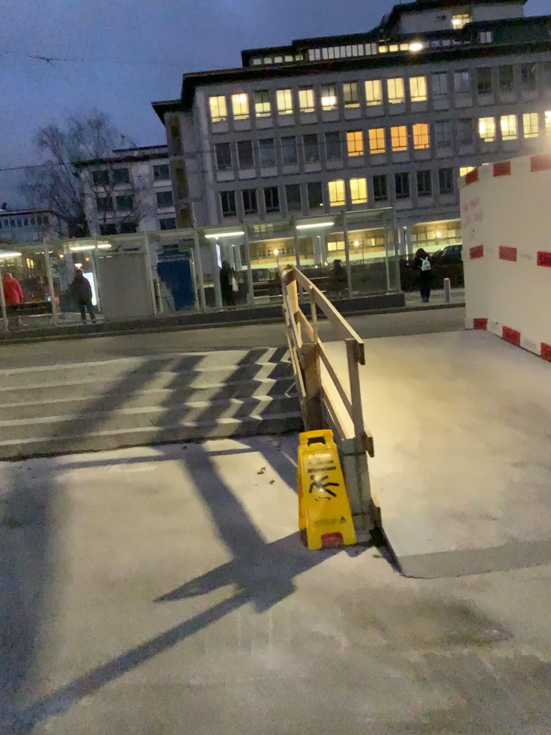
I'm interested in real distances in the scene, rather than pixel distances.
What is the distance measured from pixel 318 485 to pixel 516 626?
51.2 inches

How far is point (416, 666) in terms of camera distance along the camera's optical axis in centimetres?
229

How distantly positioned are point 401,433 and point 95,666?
2996 millimetres

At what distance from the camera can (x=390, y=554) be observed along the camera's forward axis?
3156 mm

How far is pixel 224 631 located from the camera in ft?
8.66

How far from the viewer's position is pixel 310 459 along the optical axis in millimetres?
3561

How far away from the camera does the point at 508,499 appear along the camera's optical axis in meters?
3.58

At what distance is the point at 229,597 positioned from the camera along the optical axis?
2.94m

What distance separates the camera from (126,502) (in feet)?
15.0

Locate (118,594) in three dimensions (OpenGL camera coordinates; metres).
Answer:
(-0.79, -1.18, -3.06)

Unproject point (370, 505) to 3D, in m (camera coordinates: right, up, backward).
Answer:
(0.54, -0.82, -3.42)

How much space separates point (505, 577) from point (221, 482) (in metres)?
2.57

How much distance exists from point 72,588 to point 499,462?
9.11 feet

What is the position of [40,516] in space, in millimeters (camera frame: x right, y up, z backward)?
(-1697, -1140, -4406)

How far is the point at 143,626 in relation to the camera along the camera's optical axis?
8.99 feet

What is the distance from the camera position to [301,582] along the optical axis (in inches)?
119
